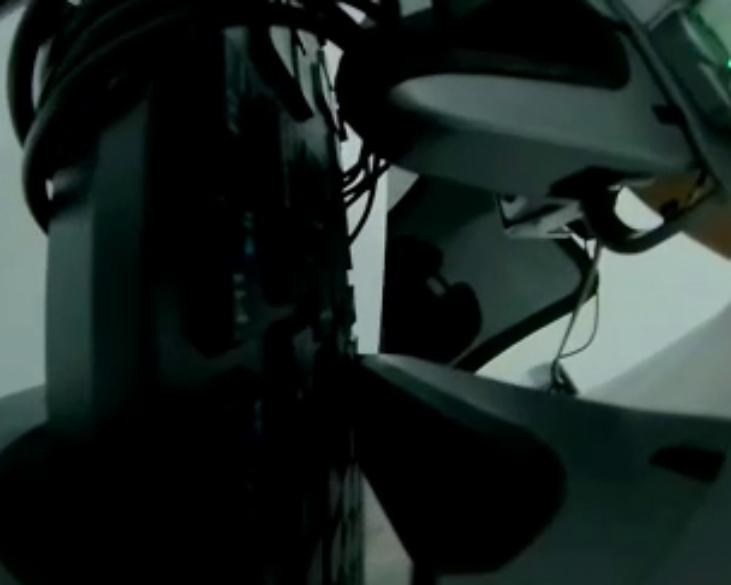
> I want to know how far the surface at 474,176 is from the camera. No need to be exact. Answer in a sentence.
The surface at 474,176 is at a depth of 9 centimetres.
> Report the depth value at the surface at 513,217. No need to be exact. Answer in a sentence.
The distance from the camera to the surface at 513,217 is 17 centimetres.
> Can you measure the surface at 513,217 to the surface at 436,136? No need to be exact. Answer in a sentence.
The actual distance between the surface at 513,217 and the surface at 436,136 is close to 12 centimetres.
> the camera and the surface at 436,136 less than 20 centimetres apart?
Yes
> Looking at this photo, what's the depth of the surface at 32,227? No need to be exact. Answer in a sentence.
Relative to the camera, the surface at 32,227 sits at a depth of 15 centimetres.
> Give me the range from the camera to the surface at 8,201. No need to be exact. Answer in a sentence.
The distance between the lens and the surface at 8,201 is 14 centimetres.
